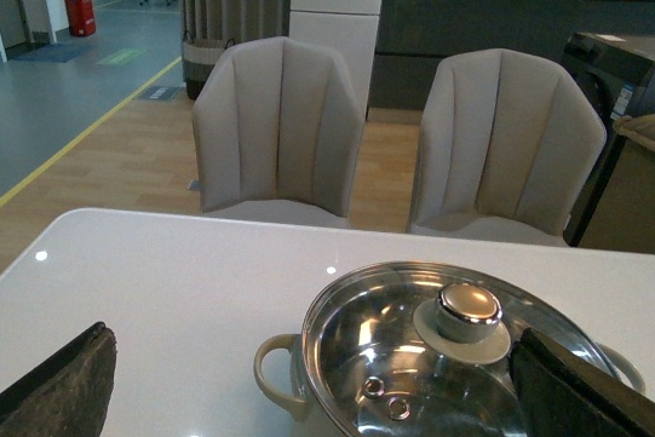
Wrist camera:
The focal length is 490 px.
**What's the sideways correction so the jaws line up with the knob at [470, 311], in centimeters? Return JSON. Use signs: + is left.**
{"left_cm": -13.6}

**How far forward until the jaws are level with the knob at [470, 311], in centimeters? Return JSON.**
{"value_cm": 19.2}

